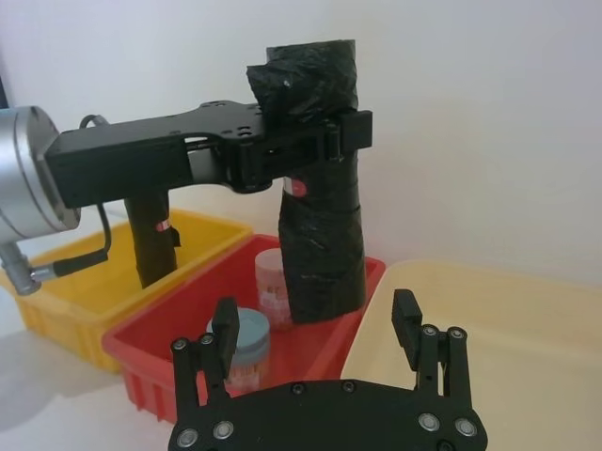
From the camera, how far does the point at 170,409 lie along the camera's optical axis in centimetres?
29.0

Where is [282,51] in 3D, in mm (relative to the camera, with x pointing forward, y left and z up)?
(175, 10, 83)

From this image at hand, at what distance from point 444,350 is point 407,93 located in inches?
12.80

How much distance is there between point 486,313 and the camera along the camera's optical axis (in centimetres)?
39.9

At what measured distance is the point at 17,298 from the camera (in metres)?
0.377

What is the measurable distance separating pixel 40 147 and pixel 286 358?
0.300m

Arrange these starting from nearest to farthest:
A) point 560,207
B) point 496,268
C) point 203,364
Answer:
point 203,364
point 560,207
point 496,268

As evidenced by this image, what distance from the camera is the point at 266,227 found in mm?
543

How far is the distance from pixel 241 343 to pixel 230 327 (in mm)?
125

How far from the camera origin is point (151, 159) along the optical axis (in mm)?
155

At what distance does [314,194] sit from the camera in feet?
0.626

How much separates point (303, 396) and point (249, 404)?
0.016 meters

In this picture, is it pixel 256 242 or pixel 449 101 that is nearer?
pixel 449 101

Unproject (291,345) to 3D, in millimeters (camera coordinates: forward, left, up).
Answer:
(395, 12, -128)

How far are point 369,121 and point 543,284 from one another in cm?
30.4

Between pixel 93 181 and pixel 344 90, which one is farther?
pixel 344 90

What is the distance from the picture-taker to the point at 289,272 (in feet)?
0.723

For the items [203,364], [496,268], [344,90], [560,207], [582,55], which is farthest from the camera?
[496,268]

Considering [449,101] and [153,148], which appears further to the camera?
[449,101]

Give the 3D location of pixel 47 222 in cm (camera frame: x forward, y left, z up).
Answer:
(15.0, 10.4, 0.2)

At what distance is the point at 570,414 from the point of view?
31.2 cm

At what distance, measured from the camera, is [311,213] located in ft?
0.646

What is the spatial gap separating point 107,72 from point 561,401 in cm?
71.7
